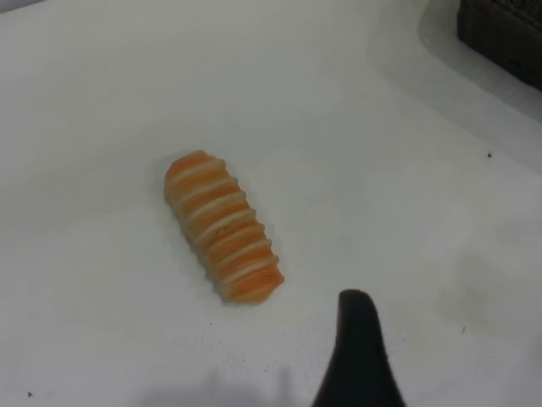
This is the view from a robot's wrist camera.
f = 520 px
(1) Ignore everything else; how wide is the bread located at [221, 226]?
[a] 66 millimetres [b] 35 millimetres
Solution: a
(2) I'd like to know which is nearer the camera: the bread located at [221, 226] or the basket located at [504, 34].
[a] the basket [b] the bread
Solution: b
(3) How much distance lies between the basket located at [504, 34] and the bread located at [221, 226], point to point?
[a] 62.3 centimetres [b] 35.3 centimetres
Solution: b
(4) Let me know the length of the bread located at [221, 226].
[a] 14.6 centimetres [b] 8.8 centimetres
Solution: a
